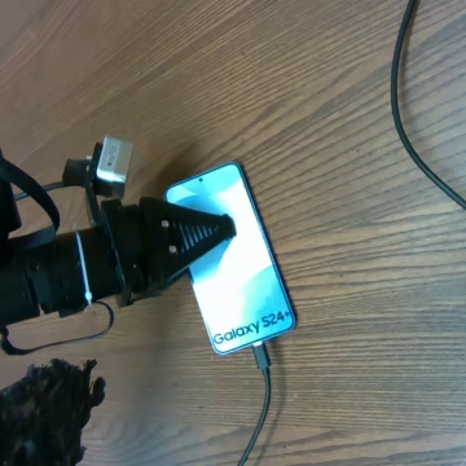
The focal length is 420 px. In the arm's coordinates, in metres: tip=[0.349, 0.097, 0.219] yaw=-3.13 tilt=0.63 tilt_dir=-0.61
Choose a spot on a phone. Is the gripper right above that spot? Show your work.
Phone: at (240, 289)
Spot straight below the gripper: (464, 260)
Error right in the image ≈ -0.186 m
Error up in the image ≈ -0.041 m
Image right, in the arm's axes = (cos(yaw), sin(yaw)) = (cos(-3.13), sin(-3.13)) = (-1.000, -0.012)
Image up, in the arm's axes = (-sin(yaw), cos(yaw)) = (0.012, -1.000)
Move = error right × image right + error up × image up = -0.186 × (-1.000, -0.012) + (-0.041) × (0.012, -1.000) = (0.186, 0.043) m
Target = tip + move = (0.349, 0.097) + (0.186, 0.043) = (0.535, 0.140) m
Distance to move = √(0.186² + 0.043²) = 0.191 m
Lined up (within 0.02 m)? 0.191 ≥ 0.02, so no
